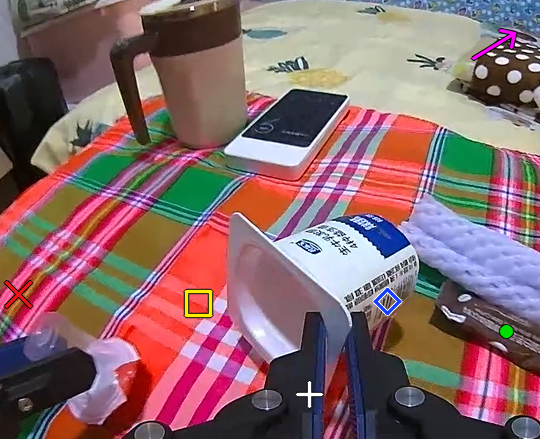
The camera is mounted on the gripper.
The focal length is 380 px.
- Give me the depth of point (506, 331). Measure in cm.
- That's 16.7 centimeters.
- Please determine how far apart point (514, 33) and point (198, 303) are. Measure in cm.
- That's roughly 123.1 centimeters.
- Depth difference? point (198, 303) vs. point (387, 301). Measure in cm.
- It's 7.3 centimeters farther away.
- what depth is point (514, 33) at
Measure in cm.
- I'd estimate 90.0 centimeters.
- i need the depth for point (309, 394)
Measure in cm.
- Point (309, 394) sits about 8.0 centimeters away.
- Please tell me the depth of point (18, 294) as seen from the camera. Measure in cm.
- I'd estimate 23.1 centimeters.
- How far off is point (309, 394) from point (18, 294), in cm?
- Straight line: 24.9 centimeters.
